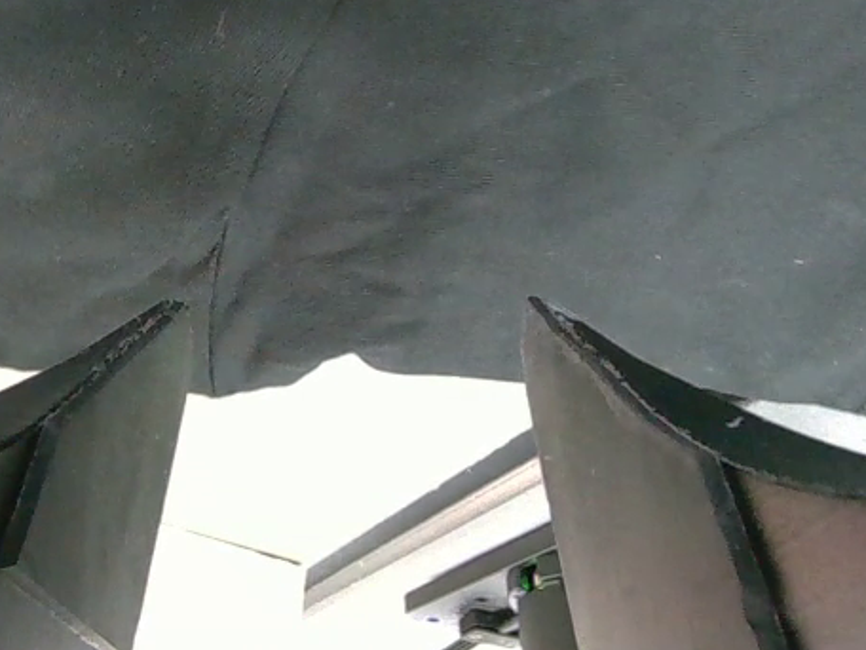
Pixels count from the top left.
How far ahead along the tool axis is the black cloth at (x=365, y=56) from the TCP (millimeters)? -> 27
lateral delta fingertips to the black cloth
I need it in millimeters. Use signs: + is left. -> -2
